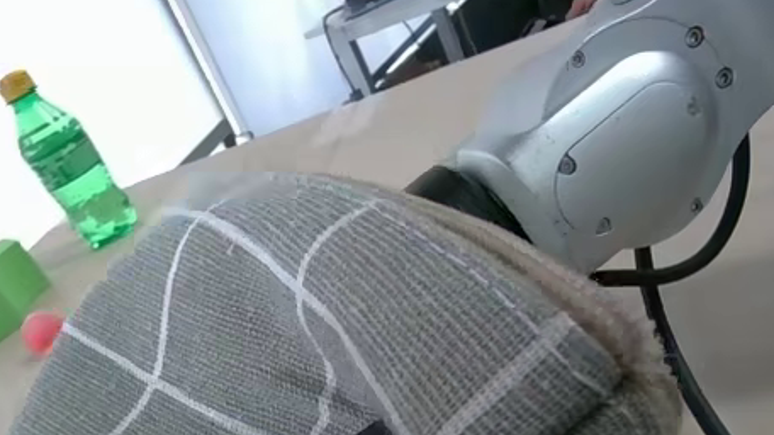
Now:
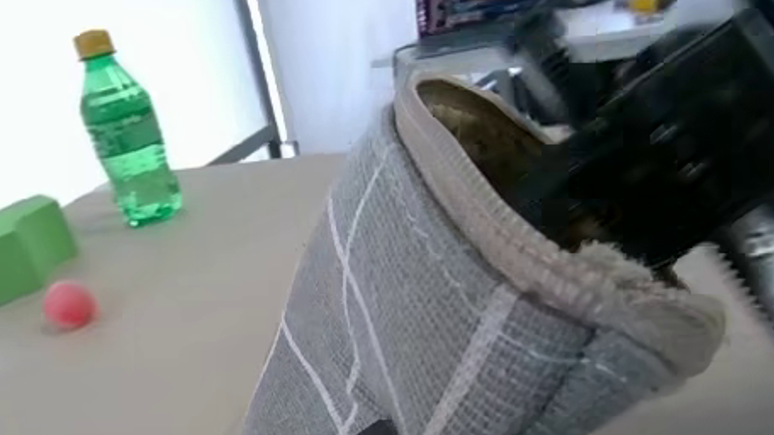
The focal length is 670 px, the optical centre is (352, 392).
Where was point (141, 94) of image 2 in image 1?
[72, 122]
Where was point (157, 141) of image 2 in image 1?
[97, 163]
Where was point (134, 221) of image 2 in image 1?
[96, 243]
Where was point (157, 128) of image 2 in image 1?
[94, 150]
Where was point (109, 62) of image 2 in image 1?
[34, 99]
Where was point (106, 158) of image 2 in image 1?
[54, 191]
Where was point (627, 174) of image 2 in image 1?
moved
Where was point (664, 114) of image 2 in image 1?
moved
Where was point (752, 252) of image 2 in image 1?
moved
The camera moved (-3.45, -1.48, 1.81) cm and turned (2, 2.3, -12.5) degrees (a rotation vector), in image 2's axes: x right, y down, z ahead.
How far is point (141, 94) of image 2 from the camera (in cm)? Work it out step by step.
In image 1: (72, 122)
Lens distortion: small
Corrected for the turn = (72, 122) rotated by (-2, -2.3, 12.5) degrees = (108, 88)
Parallax in x = 108 - 141 = -33 px
Pixels from centre = 108 - 352 = -244 px
Depth = (focal length × move right - pixels from centre × move ahead) / parallax = (670 × (-3.45) - (-244) × 1.81) / (-33) = (-2311.5 - (-441.64)) / (-33) = -1869.86 / (-33) = 56.7 cm
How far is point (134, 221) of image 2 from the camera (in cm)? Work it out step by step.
In image 1: (96, 243)
Lens distortion: small
Corrected for the turn = (96, 243) rotated by (-2, -2.3, 12.5) degrees = (104, 210)
Parallax in x = 104 - 134 = -30 px
Pixels from centre = 104 - 352 = -248 px
Depth = (focal length × move right - pixels from centre × move ahead) / parallax = (670 × (-3.45) - (-248) × 1.81) / (-30) = (-2311.5 - (-448.88)) / (-30) = -1862.62 / (-30) = 62.1 cm
